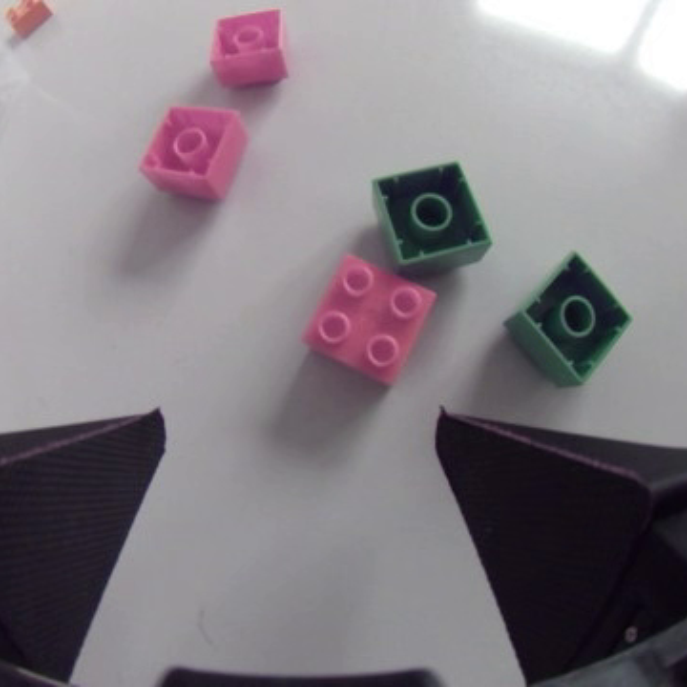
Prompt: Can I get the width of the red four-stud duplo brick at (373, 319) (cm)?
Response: 3.1 centimetres.

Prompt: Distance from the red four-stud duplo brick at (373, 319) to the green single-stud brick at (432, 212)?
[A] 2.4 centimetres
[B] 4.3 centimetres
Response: B

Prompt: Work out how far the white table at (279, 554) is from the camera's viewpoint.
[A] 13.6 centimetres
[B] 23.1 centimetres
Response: A

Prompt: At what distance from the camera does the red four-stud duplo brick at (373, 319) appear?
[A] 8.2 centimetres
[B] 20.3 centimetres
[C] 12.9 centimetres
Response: C

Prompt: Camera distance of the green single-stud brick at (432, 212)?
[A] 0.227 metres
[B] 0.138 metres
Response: B

